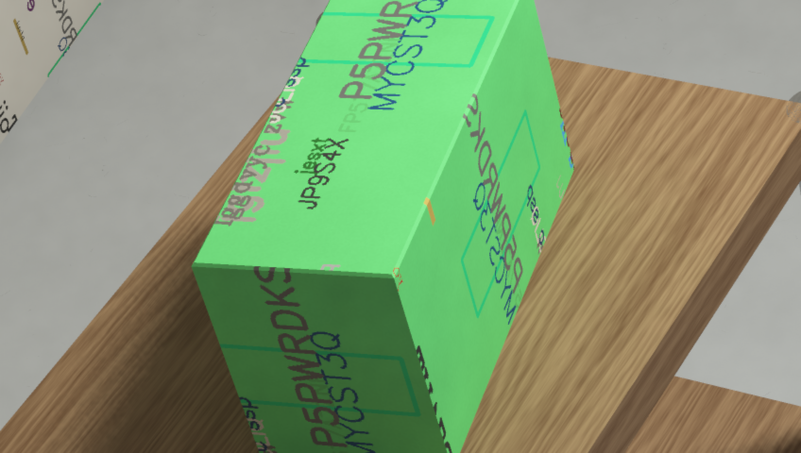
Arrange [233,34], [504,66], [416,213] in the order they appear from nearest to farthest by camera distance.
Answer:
[416,213] → [504,66] → [233,34]

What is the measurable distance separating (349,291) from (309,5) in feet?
4.075

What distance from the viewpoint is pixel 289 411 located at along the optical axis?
0.818m

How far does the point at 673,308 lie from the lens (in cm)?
84.5

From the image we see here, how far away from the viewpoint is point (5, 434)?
868 mm

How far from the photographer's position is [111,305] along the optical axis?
90.2cm

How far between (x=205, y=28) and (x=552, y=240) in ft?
3.793

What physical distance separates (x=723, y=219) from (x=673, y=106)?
5.8cm

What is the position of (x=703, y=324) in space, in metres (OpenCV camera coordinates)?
(0.089, 0.029, 0.858)

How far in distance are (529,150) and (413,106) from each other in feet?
0.182

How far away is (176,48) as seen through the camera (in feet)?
6.568

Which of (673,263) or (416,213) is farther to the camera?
(673,263)

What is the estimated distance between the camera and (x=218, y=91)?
1.955m

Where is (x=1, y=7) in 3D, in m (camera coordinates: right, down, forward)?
(-0.267, -0.147, 1.949)

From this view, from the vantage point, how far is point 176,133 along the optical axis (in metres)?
1.930

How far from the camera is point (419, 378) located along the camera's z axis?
791 millimetres

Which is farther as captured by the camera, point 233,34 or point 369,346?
point 233,34

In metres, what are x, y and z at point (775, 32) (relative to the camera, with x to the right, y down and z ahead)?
(0.241, -0.125, 1.869)

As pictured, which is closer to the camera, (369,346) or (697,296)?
(369,346)

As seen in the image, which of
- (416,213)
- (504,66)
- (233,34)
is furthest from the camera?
(233,34)

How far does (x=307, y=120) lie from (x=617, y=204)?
112mm

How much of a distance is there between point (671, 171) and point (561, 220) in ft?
0.123

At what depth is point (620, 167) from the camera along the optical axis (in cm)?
89.7
